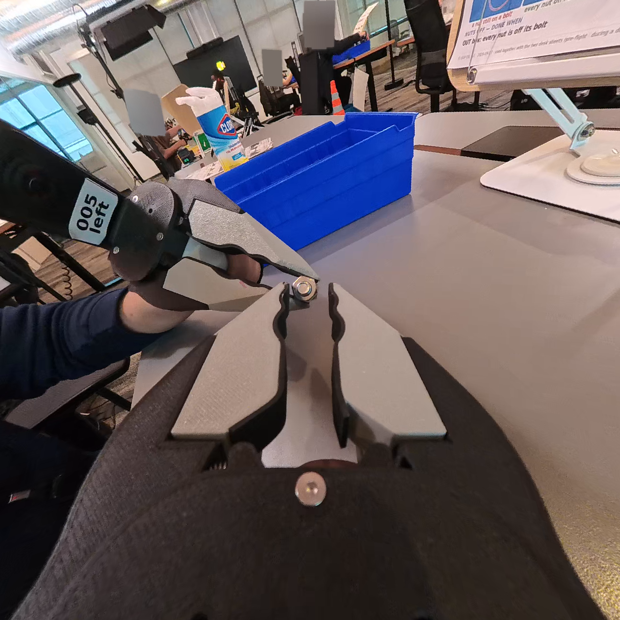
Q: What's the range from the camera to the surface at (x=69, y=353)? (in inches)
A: roughly 12.7in
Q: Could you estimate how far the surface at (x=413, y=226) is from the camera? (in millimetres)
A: roughly 343mm
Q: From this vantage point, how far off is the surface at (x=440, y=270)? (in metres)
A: roughly 0.273m
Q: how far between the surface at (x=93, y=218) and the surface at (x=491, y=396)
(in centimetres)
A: roughly 29.5cm
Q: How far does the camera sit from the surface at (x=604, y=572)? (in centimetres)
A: roughly 11.4cm
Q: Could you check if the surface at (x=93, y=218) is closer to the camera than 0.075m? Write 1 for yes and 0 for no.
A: 0
